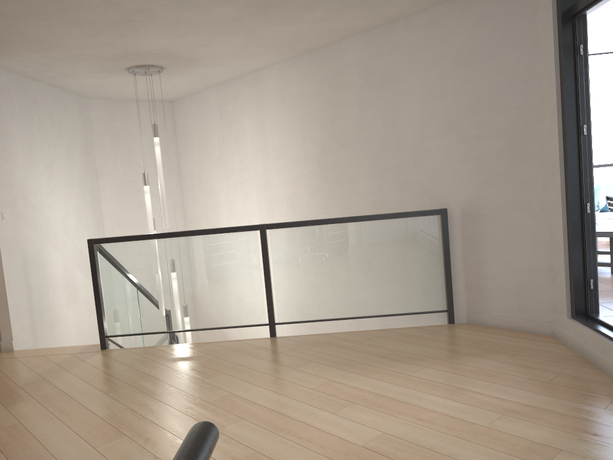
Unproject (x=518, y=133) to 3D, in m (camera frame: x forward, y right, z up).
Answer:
(4.06, 1.62, 0.74)

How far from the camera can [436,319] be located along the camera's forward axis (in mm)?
4835

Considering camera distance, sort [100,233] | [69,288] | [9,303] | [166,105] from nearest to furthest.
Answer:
[9,303] < [69,288] < [100,233] < [166,105]

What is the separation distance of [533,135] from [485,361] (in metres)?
1.71

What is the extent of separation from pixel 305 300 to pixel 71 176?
354 cm

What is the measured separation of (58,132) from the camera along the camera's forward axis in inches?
243

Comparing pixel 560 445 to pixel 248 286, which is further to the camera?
pixel 248 286

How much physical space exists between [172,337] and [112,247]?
2.21 metres

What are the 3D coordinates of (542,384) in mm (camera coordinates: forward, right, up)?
(3176, 1413, -922)

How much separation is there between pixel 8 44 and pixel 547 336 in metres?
4.95

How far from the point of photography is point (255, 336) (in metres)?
7.00

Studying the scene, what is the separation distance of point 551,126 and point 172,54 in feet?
11.6

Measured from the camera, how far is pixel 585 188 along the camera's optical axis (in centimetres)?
364

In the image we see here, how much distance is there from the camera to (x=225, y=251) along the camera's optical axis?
4.65 metres

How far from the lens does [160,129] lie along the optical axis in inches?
304

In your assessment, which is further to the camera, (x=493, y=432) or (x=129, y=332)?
(x=129, y=332)

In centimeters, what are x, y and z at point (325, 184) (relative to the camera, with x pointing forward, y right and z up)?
(567, 21, 48)

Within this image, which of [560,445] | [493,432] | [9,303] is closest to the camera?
[560,445]

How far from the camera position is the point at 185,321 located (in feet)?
15.5

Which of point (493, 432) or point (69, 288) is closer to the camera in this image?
point (493, 432)

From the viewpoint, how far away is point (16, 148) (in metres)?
5.32

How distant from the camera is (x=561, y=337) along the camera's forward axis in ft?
12.7

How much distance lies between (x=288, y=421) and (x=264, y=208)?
3800 millimetres
